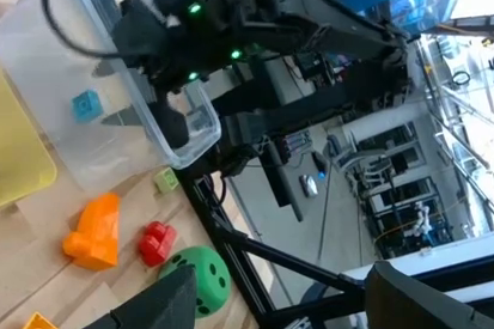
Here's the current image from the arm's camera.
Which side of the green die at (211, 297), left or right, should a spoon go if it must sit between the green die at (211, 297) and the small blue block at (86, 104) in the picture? left
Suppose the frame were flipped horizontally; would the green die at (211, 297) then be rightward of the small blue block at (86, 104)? no
